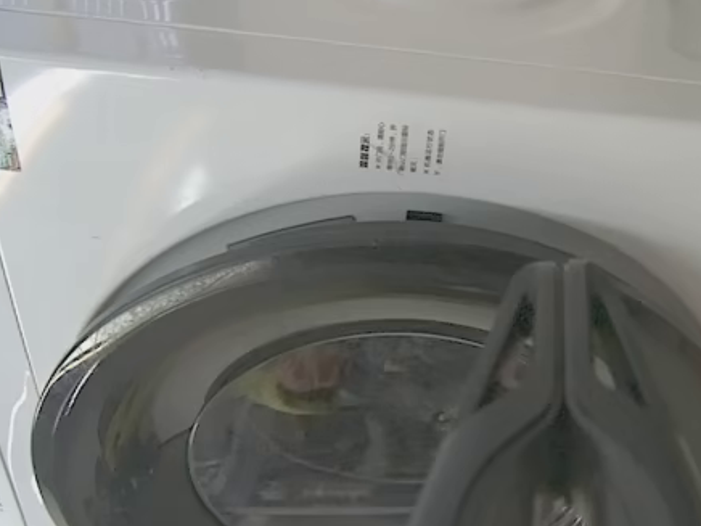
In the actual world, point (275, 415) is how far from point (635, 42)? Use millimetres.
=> About 345 mm, straight-line.
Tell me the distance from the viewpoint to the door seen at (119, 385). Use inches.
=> Looks like 19.5 in.
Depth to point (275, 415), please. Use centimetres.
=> About 57.2 cm from the camera.
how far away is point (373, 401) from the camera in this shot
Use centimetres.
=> About 56.5 cm from the camera.
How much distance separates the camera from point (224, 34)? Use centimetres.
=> Close to 43.6 cm.
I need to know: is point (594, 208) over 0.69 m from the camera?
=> no
